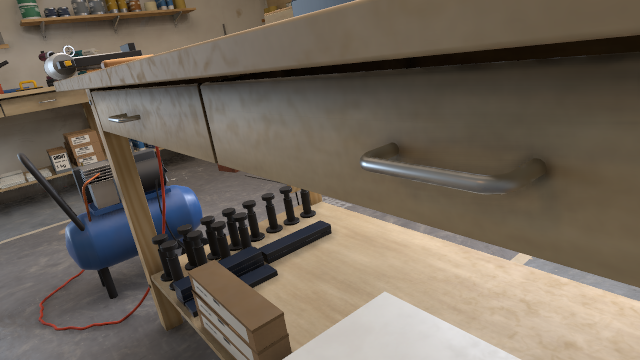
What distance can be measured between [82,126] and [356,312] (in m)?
3.630

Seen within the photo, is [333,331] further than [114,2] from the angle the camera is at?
No

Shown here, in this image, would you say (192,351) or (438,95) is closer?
(438,95)

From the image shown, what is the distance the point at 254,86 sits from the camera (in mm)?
418

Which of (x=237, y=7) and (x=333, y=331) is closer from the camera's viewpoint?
(x=333, y=331)

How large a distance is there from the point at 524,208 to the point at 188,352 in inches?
49.75

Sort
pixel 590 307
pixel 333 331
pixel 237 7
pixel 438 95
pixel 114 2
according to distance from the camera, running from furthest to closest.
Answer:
pixel 237 7
pixel 114 2
pixel 590 307
pixel 333 331
pixel 438 95

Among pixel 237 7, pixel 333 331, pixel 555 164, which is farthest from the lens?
pixel 237 7

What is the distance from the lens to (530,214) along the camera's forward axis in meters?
0.226

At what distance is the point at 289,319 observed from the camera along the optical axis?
0.987 m

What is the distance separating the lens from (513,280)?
1002 millimetres

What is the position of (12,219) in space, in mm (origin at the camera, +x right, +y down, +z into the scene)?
(-2188, 281, 2877)

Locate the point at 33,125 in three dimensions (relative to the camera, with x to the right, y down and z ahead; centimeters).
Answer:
(-240.6, -45.8, 339.6)

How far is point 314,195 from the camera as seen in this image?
167.9 centimetres

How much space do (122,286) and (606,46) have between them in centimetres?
180.8

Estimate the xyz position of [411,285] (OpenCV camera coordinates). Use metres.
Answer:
(0.237, 0.273, 1.046)

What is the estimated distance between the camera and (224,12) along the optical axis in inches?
167.82

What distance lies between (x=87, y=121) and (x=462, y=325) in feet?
12.155

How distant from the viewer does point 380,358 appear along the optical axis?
703 millimetres

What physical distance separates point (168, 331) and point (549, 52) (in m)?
1.350

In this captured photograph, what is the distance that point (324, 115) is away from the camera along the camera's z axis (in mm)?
342

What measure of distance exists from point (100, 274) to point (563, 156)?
6.175 ft

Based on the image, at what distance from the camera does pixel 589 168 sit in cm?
19.5
